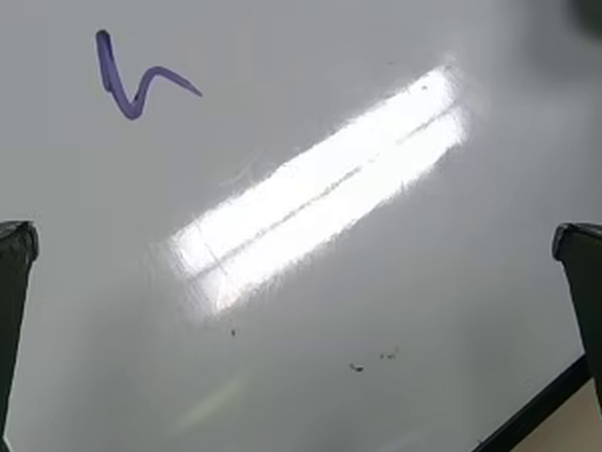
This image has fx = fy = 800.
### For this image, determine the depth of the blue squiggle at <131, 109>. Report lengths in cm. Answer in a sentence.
It's roughly 16.7cm from the lens.

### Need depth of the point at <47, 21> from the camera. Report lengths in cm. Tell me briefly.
Roughly 16.8cm.

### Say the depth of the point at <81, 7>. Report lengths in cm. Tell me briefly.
17.1cm.

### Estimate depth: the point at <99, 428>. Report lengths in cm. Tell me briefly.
Around 14.5cm.

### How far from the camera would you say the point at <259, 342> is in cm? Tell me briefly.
Depth: 15.8cm.

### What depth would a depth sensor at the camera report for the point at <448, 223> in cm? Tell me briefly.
17.8cm, roughly.

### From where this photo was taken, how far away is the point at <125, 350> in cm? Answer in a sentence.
The point at <125, 350> sits about 15.1cm away.

